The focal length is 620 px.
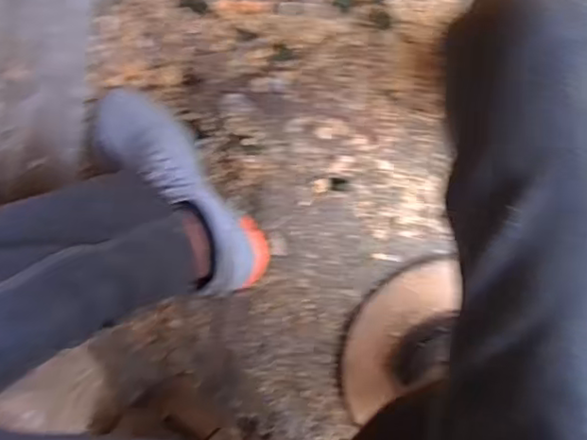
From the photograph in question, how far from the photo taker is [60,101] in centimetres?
73.8

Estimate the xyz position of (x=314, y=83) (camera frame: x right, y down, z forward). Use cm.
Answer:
(2.8, -16.0, 70.6)

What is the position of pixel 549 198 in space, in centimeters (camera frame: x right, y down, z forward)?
(8.0, -0.7, 18.3)

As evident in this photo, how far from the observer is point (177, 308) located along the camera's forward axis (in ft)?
2.765

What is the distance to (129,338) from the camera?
888mm

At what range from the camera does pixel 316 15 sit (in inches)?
26.90

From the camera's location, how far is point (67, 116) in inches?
29.62

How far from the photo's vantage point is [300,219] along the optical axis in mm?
769

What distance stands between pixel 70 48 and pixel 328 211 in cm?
34.6

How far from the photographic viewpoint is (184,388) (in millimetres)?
855

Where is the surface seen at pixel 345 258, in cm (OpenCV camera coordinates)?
(7.1, 4.2, 78.4)

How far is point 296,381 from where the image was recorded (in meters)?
0.831

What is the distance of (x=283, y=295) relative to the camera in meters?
0.801
